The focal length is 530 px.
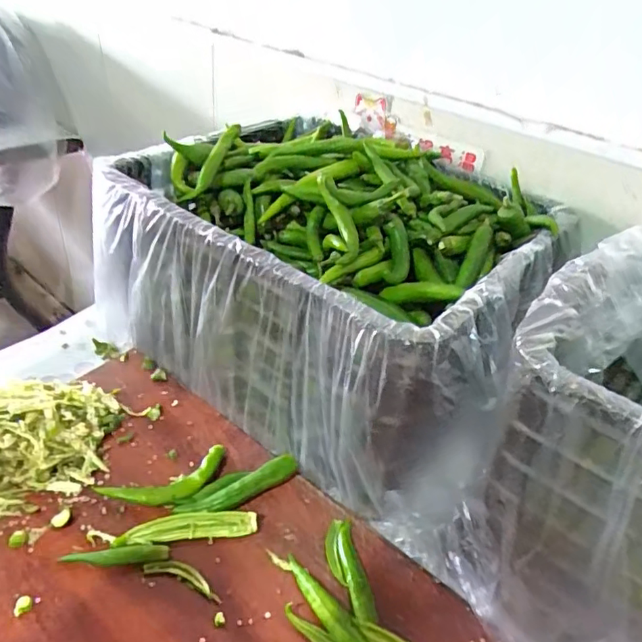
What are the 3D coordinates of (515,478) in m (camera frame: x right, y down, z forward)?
(0.157, 0.126, 0.428)

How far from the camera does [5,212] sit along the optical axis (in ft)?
3.771

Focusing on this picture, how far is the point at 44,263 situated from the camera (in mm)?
1665

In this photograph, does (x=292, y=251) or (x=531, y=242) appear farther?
(x=292, y=251)

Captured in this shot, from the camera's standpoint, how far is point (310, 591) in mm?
495

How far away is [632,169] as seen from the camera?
1.966 feet

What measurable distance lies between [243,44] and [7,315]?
3.580ft

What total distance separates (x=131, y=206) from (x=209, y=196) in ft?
0.328

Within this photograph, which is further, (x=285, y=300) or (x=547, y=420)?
(x=285, y=300)

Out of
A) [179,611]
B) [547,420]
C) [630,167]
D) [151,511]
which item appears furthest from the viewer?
[630,167]

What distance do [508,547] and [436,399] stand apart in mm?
142

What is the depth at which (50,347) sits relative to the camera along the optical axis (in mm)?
711

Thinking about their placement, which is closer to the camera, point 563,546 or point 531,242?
point 563,546

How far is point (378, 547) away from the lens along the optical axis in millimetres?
546

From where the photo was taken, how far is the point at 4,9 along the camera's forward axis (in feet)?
3.767

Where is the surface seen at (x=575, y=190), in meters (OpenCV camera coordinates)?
(0.314, -0.160, 0.655)

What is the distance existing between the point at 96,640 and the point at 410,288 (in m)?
0.432

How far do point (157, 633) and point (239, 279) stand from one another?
322 millimetres

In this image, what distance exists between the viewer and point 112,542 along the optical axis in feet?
1.691

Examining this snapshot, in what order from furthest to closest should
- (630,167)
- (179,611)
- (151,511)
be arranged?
(630,167) > (151,511) > (179,611)

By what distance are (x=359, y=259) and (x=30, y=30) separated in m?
1.009

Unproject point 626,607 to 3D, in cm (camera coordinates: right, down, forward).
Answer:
(23.4, 22.0, 40.8)

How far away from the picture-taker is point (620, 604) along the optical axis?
0.411m
